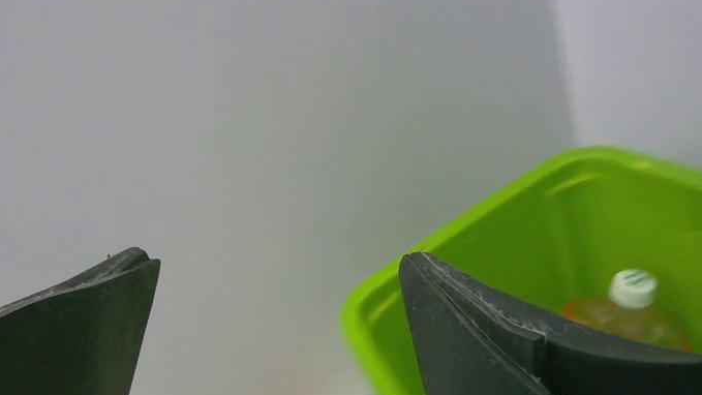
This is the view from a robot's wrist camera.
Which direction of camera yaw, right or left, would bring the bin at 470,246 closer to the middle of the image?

Right.

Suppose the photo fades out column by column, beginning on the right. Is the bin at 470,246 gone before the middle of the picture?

Yes.

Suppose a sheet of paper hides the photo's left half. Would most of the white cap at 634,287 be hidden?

No.

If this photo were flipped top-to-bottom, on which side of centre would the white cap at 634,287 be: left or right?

Right.

